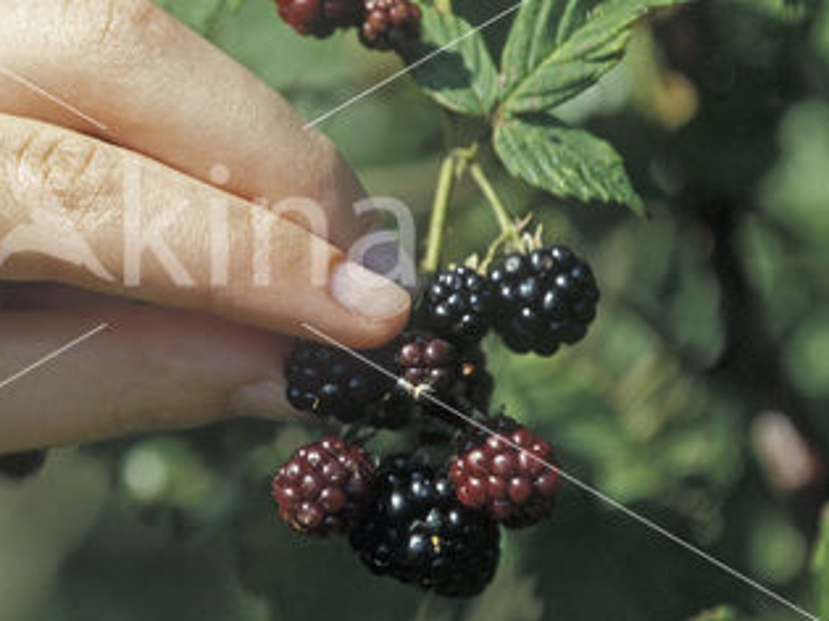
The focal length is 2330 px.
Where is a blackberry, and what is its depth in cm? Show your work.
Location: (425, 532)
Edges: (372, 493), (490, 582)
Span in the image = sqrt((490 - 372)**2 + (582 - 493)**2) = 148 px
Physical span ~ 1.7 cm
Distance from the camera = focal length * physical span / span in the image = 2330 * 1.7 / 148 = 26.8 cm
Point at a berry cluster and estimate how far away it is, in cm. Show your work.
Location: (448, 396)
Edges: (356, 551), (551, 246)
Span in the image = sqrt((551 - 356)**2 + (551 - 246)**2) = 362 px
Physical span ~ 4.2 cm
Distance from the camera = focal length * physical span / span in the image = 2330 * 4.2 / 362 = 27.0 cm
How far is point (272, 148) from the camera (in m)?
0.27
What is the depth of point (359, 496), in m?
0.27
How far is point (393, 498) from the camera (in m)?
0.27
